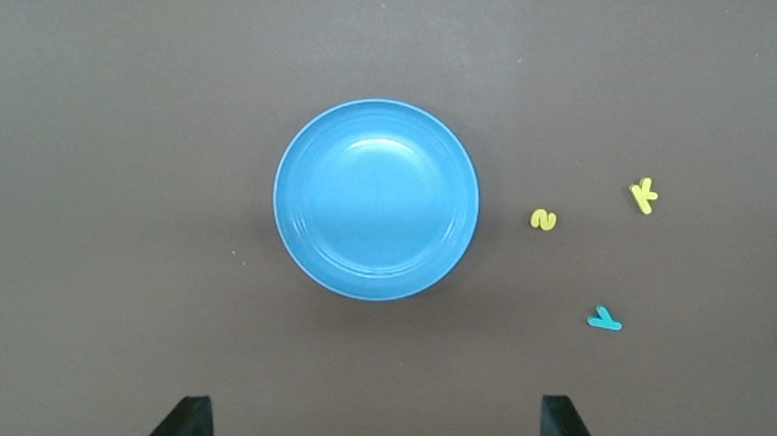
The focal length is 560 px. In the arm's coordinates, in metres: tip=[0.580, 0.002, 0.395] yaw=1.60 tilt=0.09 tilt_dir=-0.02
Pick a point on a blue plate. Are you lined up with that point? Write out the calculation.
Blue plate: pixel (375, 181)
Going straight down, the gripper lands at: (405, 190)
Offset right in the image ≈ -0.029 m
Offset up in the image ≈ 0.009 m
Image right, in the arm's axes = (cos(yaw), sin(yaw)) = (cos(1.60), sin(1.60)) = (-0.029, 1.000)
Image up, in the arm's axes = (-sin(yaw), cos(yaw)) = (-1.000, -0.029)
Move = offset right × image right + offset up × image up = -0.029 × (-0.029, 1.000) + 0.009 × (-1.000, -0.029) = (-0.008, -0.029) m
New position = tip + move = (0.580, 0.002) + (-0.008, -0.029) = (0.572, -0.027) m
Length of the move = √((-0.008)² + (-0.029)²) = 0.030 m
Lined up (within 0.02 m)? 0.030 ≥ 0.02, so no
